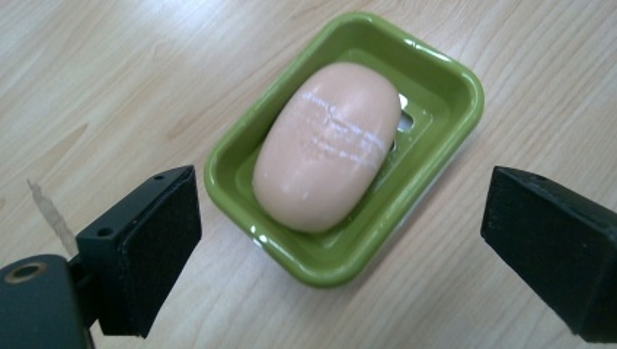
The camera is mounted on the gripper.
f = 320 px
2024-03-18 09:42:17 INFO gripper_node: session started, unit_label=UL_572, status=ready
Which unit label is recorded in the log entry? UL_572
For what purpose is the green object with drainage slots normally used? Holding a bar of soap
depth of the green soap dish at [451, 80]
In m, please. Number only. 0.156
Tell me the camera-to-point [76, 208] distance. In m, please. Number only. 0.202
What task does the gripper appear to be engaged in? The gripper appears to be positioned to grasp the green dish or the oval item resting in it.
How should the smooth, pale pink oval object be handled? It should be grasped gently and evenly on both sides, as its smooth, rounded surface may slip.
